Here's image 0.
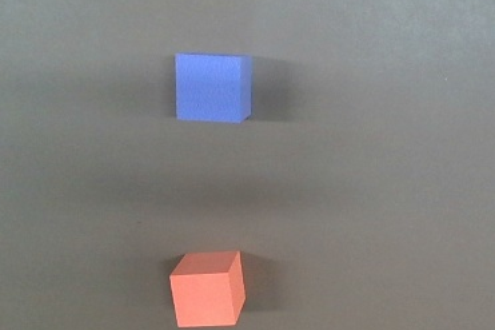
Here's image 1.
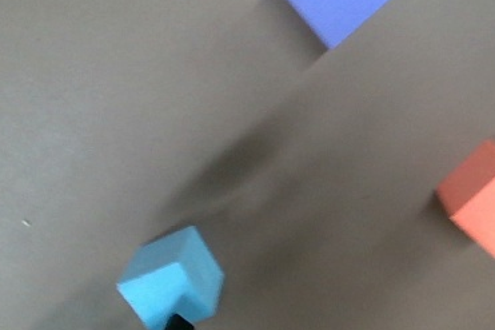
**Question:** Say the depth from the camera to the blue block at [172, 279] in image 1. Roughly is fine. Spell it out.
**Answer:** forty centimetres

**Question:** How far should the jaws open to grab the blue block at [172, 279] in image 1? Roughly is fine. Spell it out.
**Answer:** eight centimetres

